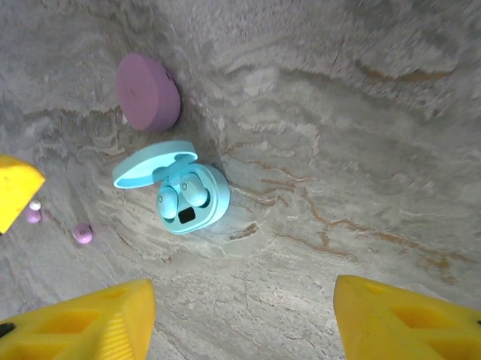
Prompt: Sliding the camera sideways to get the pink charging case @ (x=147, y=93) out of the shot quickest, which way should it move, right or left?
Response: right

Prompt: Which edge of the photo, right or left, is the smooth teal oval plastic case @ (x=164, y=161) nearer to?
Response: left

